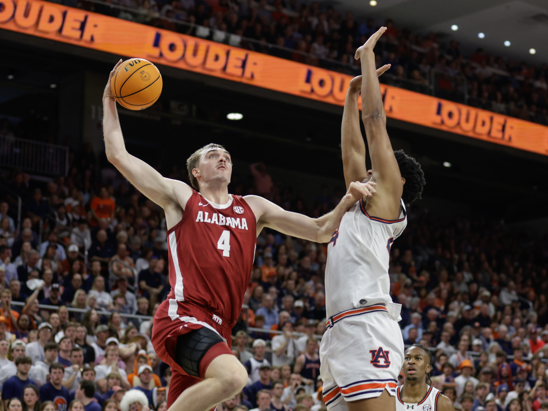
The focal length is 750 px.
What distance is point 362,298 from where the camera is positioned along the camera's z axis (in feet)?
15.6

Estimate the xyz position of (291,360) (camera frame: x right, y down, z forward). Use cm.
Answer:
(29, 260, 1261)

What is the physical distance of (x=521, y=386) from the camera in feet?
43.4

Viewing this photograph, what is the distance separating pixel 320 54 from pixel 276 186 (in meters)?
4.54

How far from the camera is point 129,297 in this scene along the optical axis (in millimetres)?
12660

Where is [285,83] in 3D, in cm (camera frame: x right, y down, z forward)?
(27, -282, 1742)

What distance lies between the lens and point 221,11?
18.4 metres

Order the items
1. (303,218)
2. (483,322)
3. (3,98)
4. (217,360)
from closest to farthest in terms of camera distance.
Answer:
(217,360), (303,218), (483,322), (3,98)

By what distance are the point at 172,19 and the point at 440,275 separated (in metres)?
8.88

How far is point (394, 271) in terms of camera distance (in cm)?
1825

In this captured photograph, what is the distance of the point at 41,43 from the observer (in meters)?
14.8

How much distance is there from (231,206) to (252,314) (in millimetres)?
8674

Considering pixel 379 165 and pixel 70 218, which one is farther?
pixel 70 218

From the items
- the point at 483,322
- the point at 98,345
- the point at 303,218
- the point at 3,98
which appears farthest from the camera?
the point at 3,98

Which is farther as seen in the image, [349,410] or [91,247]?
[91,247]

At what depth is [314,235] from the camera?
207 inches

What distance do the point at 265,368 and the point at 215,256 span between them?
22.2 feet

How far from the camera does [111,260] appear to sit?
44.4ft

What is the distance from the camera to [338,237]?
16.6 feet

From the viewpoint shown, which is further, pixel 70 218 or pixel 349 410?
pixel 70 218

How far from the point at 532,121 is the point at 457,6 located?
14.2ft

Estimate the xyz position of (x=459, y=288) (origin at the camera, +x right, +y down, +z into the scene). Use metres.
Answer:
(4.68, 2.09, 18.89)

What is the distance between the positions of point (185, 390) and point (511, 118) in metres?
17.9
